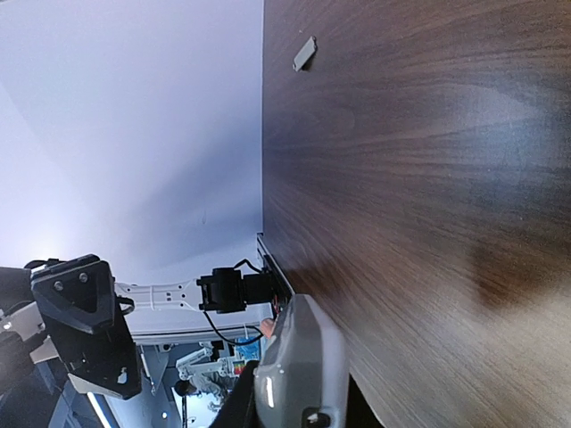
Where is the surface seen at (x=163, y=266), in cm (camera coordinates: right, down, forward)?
(-33.0, 14.1, 73.9)

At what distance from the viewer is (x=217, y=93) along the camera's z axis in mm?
672

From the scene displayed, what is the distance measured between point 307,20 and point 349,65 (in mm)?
153

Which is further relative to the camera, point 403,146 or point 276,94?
point 276,94

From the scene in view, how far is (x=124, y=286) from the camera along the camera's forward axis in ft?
1.70

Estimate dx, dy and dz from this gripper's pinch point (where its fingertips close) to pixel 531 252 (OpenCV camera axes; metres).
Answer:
(0.110, -0.036, 0.017)

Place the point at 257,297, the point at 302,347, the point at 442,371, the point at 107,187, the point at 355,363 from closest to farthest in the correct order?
1. the point at 302,347
2. the point at 442,371
3. the point at 355,363
4. the point at 257,297
5. the point at 107,187

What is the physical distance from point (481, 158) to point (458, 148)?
0.060 ft

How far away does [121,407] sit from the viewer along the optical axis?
364.6cm

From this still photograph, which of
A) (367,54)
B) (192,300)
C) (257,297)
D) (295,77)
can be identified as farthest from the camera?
(257,297)

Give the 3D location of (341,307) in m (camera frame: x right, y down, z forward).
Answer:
(0.057, 0.105, 0.320)

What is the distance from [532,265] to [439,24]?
14.7 centimetres

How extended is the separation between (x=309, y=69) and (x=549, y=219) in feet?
1.11

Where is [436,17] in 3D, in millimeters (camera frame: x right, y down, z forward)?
(92, -122, 147)

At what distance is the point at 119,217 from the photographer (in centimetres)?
67.8

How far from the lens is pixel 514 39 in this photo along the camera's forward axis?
10.1cm

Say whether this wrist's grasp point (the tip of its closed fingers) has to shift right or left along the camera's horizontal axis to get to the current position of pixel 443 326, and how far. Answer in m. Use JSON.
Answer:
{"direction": "right", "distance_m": 0.097}

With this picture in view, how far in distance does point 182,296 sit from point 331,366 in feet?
1.73

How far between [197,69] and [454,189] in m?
0.67

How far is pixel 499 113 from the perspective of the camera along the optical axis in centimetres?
12.0

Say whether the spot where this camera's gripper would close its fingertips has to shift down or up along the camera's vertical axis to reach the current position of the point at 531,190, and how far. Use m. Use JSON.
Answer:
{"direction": "up", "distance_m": 0.065}

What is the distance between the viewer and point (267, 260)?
0.66 m

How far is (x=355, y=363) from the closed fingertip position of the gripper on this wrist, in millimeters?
233

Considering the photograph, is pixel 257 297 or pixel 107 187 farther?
pixel 107 187

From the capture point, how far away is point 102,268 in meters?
0.19

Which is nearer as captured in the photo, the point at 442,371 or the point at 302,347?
the point at 302,347

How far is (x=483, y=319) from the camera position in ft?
0.45
